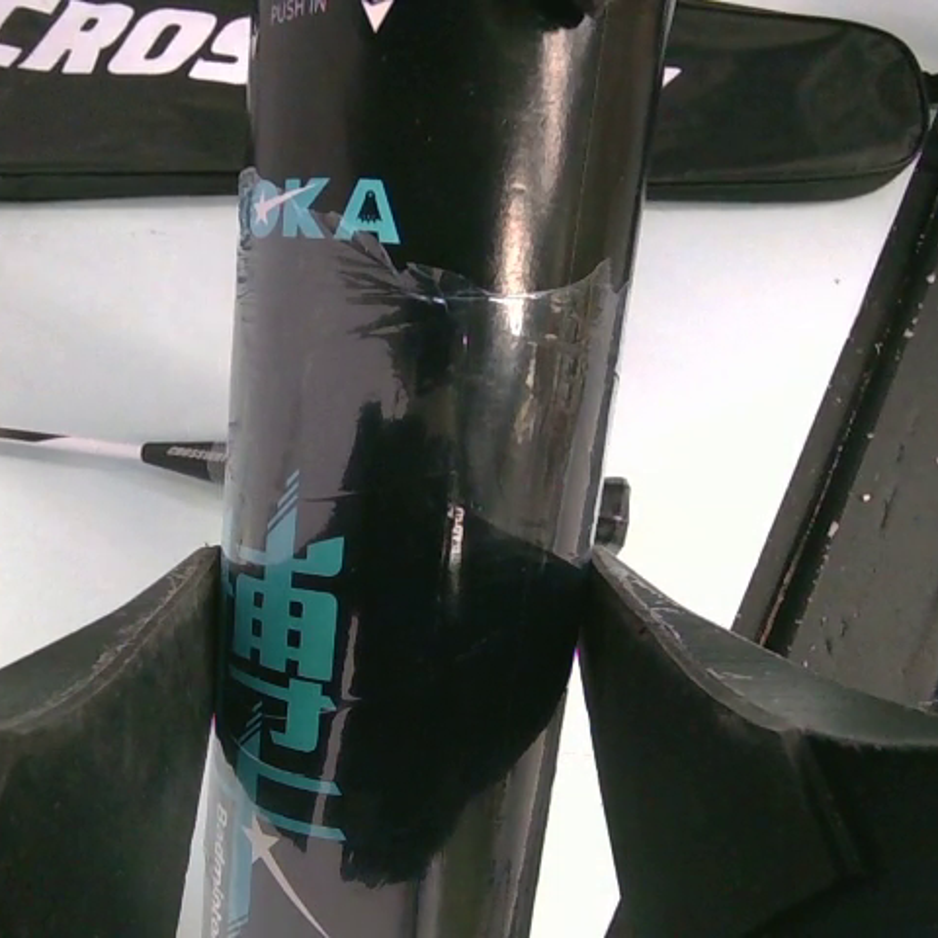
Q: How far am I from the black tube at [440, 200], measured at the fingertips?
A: 73mm.
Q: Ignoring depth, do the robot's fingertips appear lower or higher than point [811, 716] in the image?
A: Higher.
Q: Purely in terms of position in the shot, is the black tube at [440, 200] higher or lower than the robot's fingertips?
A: Higher.
